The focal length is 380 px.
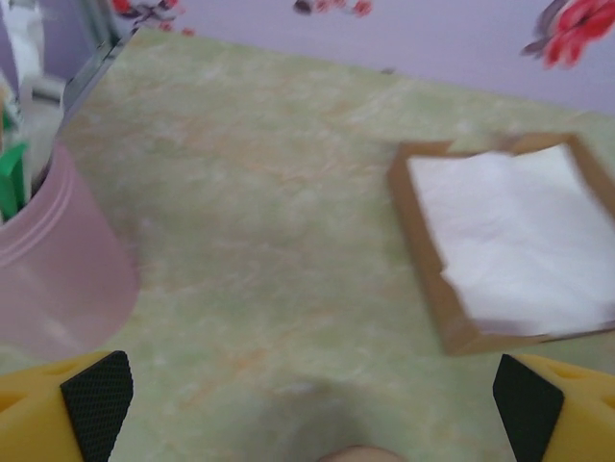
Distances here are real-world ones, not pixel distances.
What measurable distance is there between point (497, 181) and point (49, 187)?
15.51 inches

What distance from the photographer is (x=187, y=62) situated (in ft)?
1.627

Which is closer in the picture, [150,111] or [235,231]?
[235,231]

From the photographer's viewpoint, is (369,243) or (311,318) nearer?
(311,318)

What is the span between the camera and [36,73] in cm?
18.1

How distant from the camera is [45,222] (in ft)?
0.630

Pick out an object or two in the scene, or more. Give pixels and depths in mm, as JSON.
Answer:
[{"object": "pink cup", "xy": [52, 280], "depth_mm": 218}, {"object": "napkin tray", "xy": [510, 242], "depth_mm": 357}]

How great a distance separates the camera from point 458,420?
0.296m

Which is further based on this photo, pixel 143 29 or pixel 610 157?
pixel 143 29

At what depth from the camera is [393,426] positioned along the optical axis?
28.9cm

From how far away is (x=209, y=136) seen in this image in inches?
16.92

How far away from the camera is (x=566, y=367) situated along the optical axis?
0.080 metres

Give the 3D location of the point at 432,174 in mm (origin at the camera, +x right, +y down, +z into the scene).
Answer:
(130, -58, 392)

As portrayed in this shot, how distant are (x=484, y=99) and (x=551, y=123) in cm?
9.3

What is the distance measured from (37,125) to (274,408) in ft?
0.781

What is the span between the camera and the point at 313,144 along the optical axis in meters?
0.439

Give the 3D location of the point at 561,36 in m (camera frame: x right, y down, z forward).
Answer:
(0.310, -0.237, 0.456)

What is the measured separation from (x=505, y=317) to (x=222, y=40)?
0.493m
